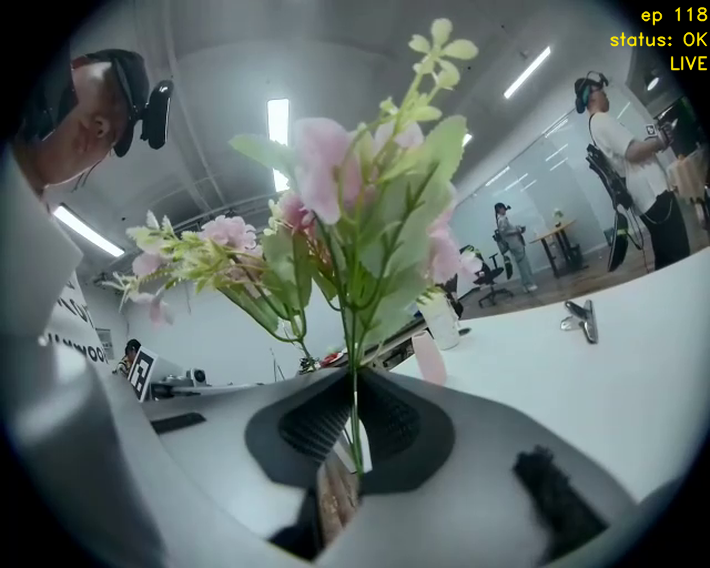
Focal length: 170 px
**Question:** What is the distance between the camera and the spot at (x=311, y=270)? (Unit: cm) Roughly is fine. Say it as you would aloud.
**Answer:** eleven centimetres

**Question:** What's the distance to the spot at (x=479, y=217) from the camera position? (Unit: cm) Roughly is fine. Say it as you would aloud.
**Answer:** three hundred fifty-six centimetres

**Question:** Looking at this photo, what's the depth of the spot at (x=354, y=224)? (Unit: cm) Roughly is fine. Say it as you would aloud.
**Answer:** nine centimetres

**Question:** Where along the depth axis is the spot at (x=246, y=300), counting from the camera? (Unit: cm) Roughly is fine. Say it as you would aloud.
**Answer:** eleven centimetres

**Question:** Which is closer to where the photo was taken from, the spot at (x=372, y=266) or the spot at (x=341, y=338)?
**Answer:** the spot at (x=372, y=266)

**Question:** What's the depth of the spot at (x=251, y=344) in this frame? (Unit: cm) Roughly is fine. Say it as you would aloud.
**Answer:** two hundred fifty-two centimetres

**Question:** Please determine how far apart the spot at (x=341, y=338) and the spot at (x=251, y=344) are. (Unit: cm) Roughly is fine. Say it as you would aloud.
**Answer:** one hundred fifty-nine centimetres

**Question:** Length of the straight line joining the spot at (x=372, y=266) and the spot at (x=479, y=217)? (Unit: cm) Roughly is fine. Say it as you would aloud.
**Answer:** four hundred ninety-four centimetres

